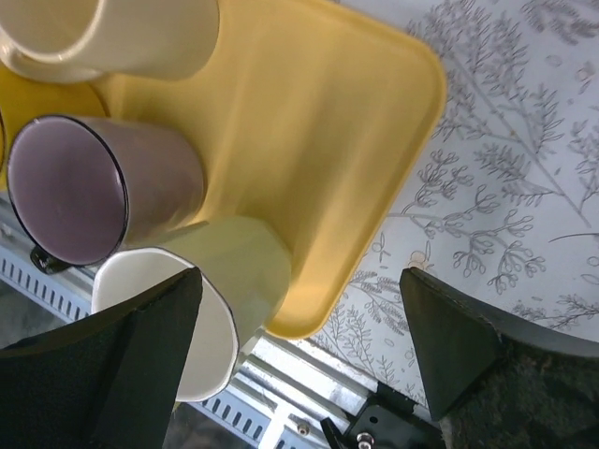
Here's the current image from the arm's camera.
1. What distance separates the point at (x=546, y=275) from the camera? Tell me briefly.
It's roughly 225 mm from the lens.
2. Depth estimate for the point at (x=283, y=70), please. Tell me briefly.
Maybe 239 mm.
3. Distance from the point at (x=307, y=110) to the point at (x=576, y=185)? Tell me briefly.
I get 166 mm.
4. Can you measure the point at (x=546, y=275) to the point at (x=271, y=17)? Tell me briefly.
Approximately 237 mm.
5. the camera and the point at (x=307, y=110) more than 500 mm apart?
No.
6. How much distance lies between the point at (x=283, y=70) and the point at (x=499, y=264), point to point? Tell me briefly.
About 187 mm, straight-line.
